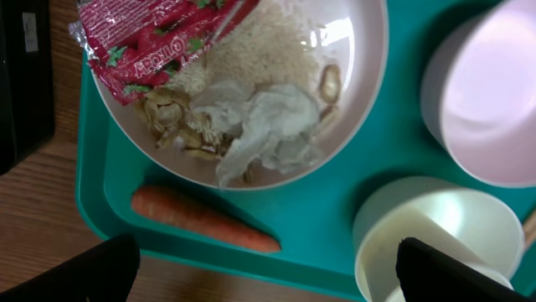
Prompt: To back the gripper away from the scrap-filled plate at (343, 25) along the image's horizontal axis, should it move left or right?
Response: Left.

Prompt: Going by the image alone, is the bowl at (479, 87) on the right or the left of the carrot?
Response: Right.

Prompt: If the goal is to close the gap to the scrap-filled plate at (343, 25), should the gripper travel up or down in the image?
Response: Up.

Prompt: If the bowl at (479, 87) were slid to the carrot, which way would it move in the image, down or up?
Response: Down.

